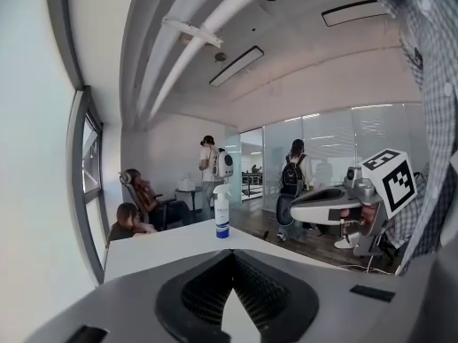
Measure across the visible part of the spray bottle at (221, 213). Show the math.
True span ≈ 23.0 cm
Edges: (221, 185), (222, 238)
Apparent span = √((222 − 221)² + (238 − 185)²) = 53 px
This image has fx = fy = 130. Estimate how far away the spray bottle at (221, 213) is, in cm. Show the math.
Distance = focal length × true span / apparent span = 130 × 23.0 / 53 = 56.4 cm
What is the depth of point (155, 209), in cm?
166.8
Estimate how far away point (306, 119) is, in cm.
265.4
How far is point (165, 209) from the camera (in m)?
1.63
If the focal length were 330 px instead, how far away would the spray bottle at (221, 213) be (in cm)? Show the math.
Distance = focal length × true span / apparent span = 330 × 23.0 / 53 = 143.2 cm
